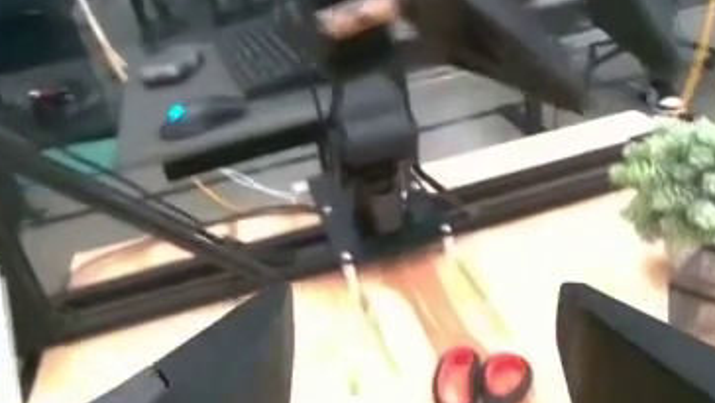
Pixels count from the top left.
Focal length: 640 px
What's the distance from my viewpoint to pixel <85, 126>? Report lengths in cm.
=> It's roughly 356.1 centimeters from the lens.
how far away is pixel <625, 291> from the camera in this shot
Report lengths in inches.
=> About 21.4 inches.
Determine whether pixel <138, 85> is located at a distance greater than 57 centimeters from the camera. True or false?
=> true
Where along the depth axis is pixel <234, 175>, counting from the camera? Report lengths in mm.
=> Roughly 910 millimeters.
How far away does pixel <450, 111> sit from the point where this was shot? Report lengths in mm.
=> It's about 3103 millimeters away.
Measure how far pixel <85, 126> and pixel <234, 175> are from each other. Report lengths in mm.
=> Estimated: 2990 millimeters.
